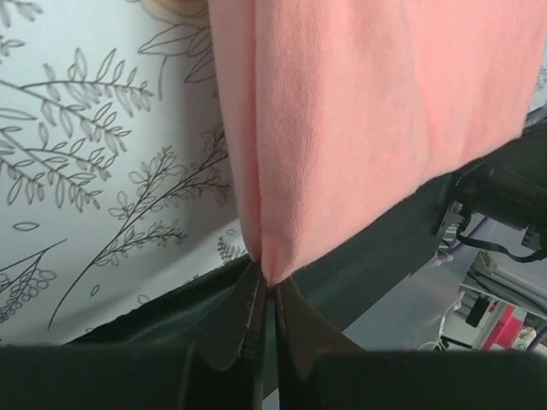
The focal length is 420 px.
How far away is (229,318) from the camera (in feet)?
0.302

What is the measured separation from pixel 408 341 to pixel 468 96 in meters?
0.480

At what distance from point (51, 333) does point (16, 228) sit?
0.131 feet

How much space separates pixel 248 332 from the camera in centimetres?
8.6

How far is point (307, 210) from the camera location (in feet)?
0.389

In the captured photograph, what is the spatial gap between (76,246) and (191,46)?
6.5 cm

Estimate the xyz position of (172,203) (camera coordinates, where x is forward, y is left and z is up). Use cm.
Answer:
(13.9, 3.4, 0.0)

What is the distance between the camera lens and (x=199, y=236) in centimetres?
15.7

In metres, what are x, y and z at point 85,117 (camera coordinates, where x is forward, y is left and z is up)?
(0.104, 0.047, 0.022)

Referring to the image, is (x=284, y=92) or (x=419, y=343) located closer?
(x=284, y=92)

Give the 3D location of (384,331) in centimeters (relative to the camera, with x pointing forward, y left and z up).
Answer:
(46.0, -12.4, -14.2)

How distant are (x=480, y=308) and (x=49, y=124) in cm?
113.3

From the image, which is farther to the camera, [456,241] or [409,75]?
[456,241]

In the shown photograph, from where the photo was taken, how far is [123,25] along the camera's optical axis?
0.333ft

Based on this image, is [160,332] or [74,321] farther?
[160,332]

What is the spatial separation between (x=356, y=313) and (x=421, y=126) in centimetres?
21.8

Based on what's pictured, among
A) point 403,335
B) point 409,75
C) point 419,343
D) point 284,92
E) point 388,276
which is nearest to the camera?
point 284,92

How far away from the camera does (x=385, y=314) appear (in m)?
0.431

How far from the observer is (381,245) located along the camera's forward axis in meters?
0.325

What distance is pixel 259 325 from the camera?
0.089 metres

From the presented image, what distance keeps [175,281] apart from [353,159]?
0.080m

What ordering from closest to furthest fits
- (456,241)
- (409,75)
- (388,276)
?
(409,75), (388,276), (456,241)

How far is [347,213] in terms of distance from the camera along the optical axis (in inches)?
5.66
